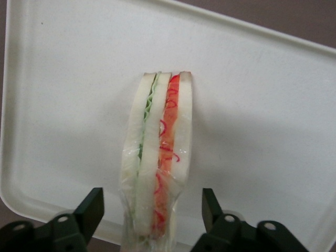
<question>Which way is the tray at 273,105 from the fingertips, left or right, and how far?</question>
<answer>right 11.3cm</answer>
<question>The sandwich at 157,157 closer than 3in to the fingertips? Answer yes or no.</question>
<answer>yes</answer>
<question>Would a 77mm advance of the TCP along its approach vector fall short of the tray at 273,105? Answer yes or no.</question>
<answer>no</answer>
